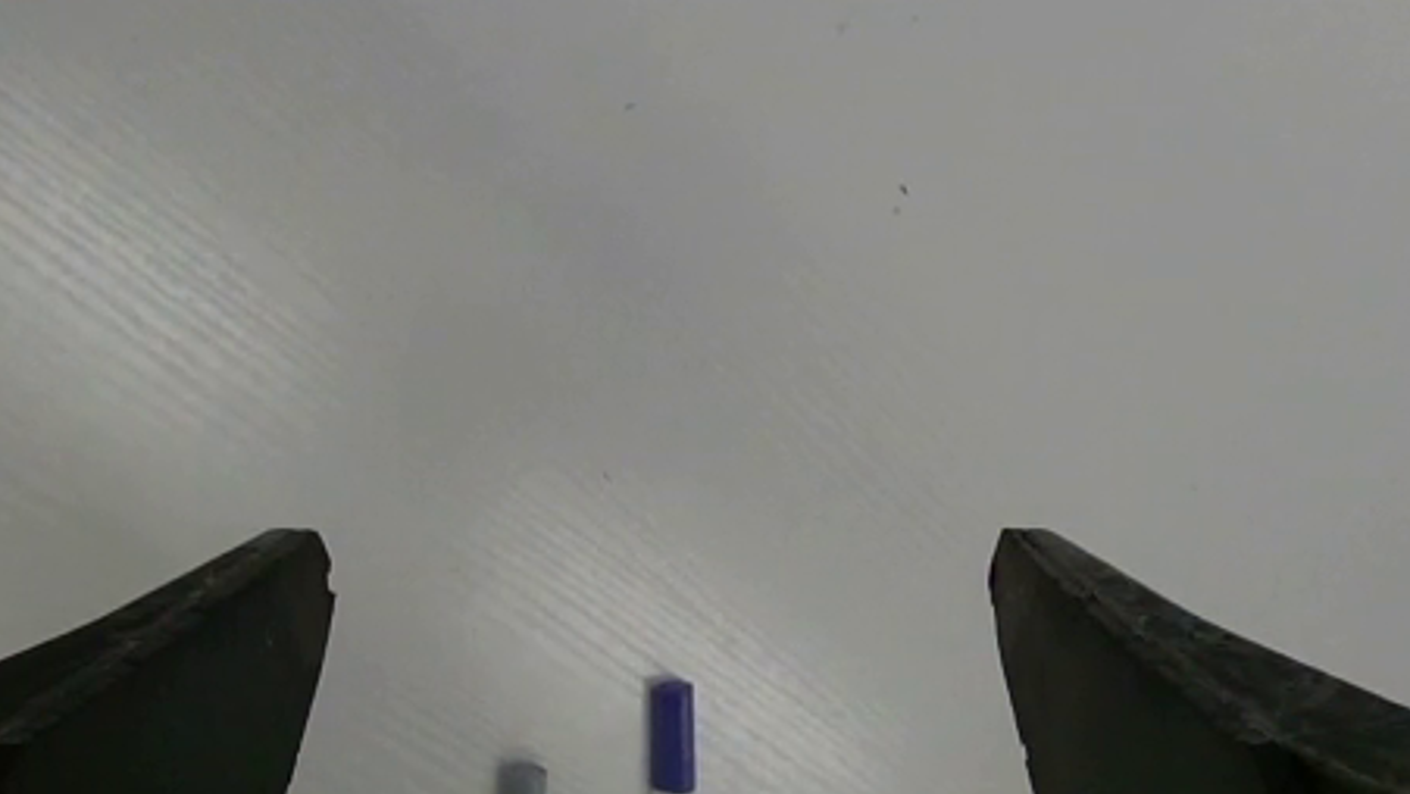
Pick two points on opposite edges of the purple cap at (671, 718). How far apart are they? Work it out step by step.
True size ≈ 3.2 cm
Edge pixels: (670, 679), (674, 792)
Size in pixels = √((674 − 670)² + (792 − 679)²) = 113 px
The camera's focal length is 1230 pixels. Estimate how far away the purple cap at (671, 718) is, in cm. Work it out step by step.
Distance from the camera = focal length × true size ÷ size in pixels = 1230 × 3.2 ÷ 113 = 34.8 cm
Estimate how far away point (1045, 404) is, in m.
0.41
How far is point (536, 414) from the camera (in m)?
0.34
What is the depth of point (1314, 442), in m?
0.47
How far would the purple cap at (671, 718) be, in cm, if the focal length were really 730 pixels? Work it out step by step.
Distance from the camera = focal length × true size ÷ size in pixels = 730 × 3.2 ÷ 113 = 20.7 cm
